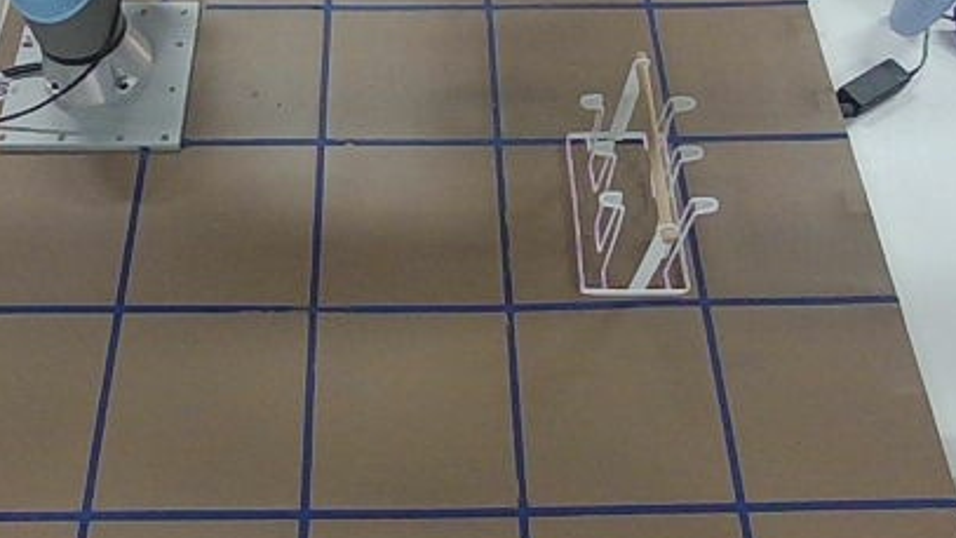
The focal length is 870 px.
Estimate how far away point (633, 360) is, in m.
1.03
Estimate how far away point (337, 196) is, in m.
1.15
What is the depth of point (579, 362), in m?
1.03
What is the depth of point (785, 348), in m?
1.03
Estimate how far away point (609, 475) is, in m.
0.96
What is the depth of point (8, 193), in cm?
114.8
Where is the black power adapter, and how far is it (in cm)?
(860, 92), 128.5 cm
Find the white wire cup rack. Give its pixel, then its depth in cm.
(630, 224), 111.4 cm
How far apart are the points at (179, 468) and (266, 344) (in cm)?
16.8
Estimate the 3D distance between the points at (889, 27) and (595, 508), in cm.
91.6
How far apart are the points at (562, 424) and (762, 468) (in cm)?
22.2
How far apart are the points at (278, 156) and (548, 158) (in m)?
0.36
